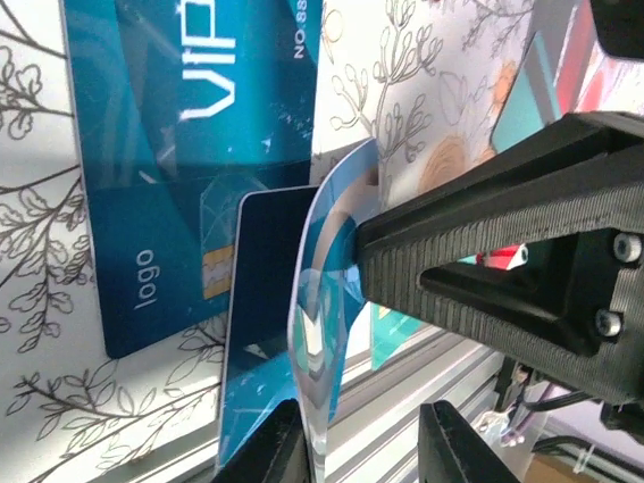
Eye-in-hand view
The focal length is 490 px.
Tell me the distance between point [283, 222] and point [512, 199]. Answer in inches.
2.2 in.
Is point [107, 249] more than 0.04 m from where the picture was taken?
Yes.
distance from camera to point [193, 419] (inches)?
4.6 in.
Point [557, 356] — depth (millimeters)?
121 mm.
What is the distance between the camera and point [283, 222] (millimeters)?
119 mm.
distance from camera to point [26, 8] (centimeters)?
6.7 cm.
